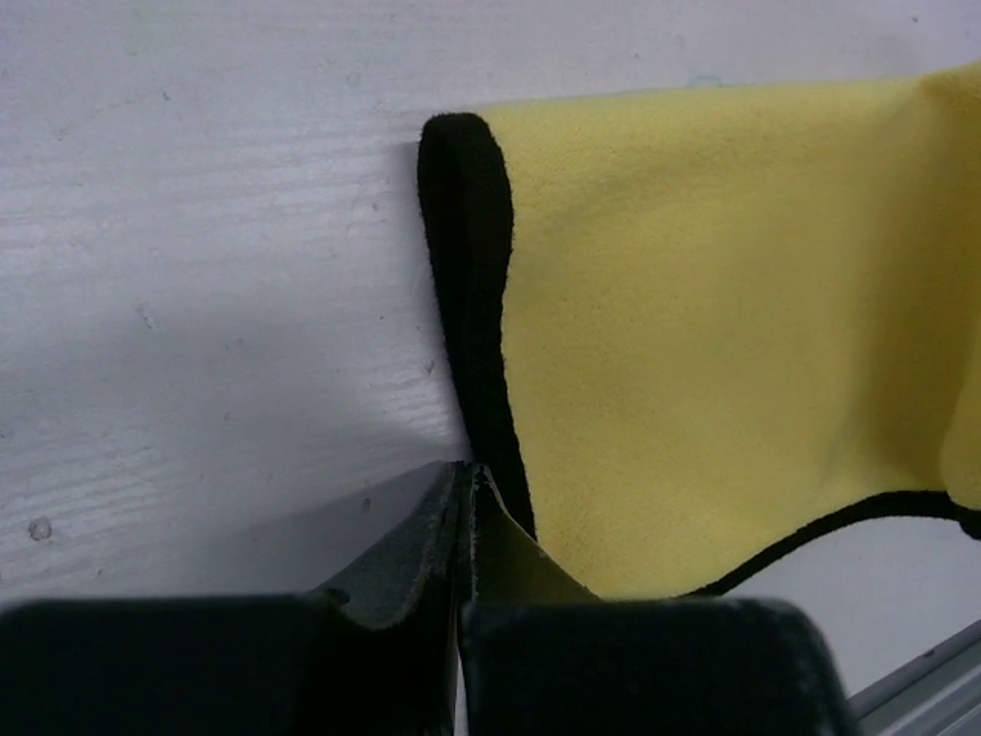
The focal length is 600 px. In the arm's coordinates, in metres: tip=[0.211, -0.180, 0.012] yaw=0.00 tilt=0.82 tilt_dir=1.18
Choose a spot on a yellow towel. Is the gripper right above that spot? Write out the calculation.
Yellow towel: at (722, 307)
Spot straight below the gripper: (461, 467)
Offset right in the picture ≈ 0.077 m
Offset up in the picture ≈ 0.041 m
Picture right, in the arm's axes = (cos(yaw), sin(yaw)) = (cos(0.00), sin(0.00)) = (1.000, 0.000)
Picture up, in the arm's axes = (-sin(yaw), cos(yaw)) = (0.000, 1.000)
Move = offset right × picture right + offset up × picture up = 0.077 × (1.000, 0.000) + 0.041 × (0.000, 1.000) = (0.077, 0.041) m
New position = tip + move = (0.211, -0.180) + (0.077, 0.041) = (0.288, -0.139) m
Distance to move = √(0.077² + 0.041²) = 0.087 m
Lined up (within 0.02 m)? 0.087 ≥ 0.02, so no
